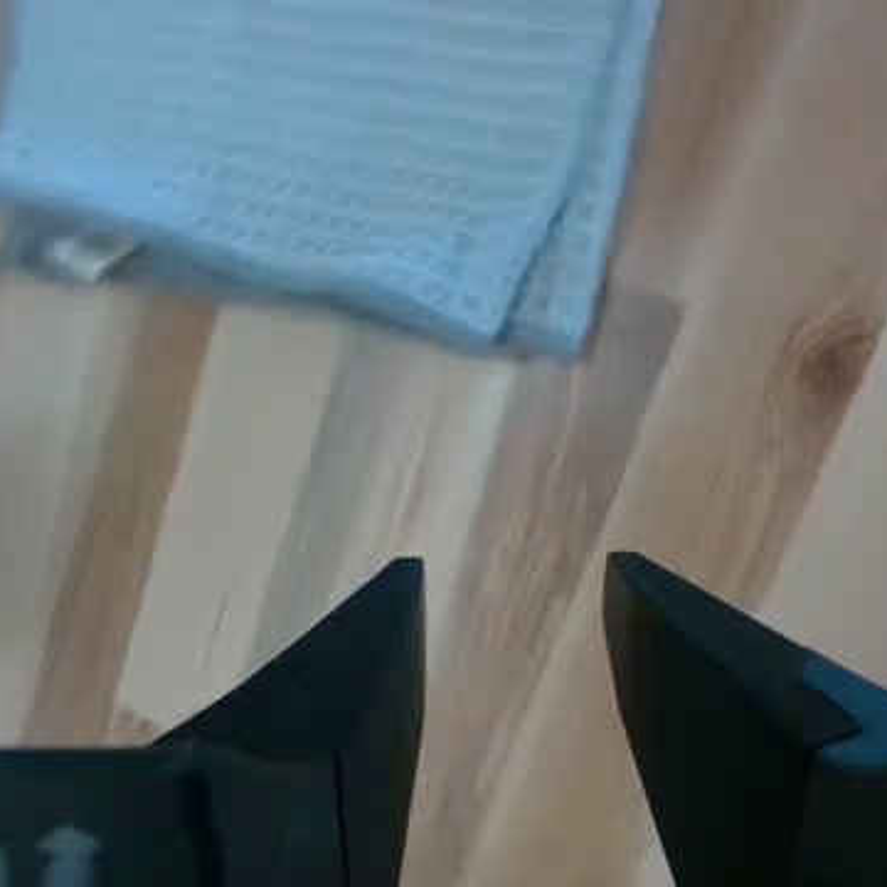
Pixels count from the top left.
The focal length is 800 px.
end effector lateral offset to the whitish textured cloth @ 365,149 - 3.0 cm left.
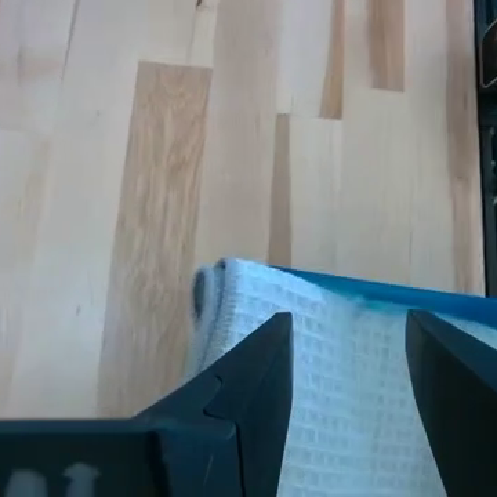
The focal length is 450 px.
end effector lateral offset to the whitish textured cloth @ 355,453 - 1.2 cm right.
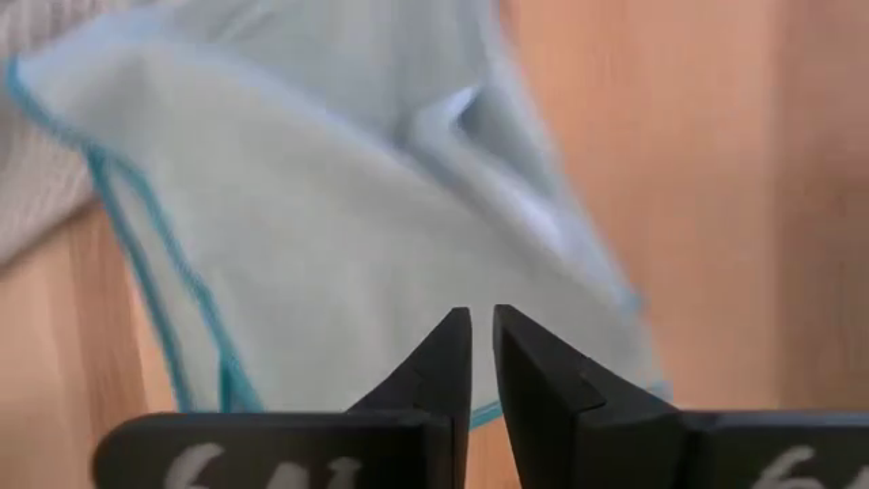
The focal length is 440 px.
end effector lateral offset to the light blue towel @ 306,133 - 6.2 cm left.
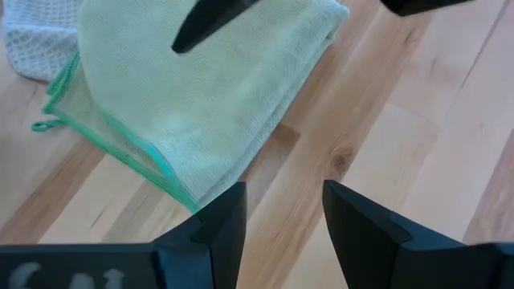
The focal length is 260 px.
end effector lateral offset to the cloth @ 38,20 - 21.8 cm left.
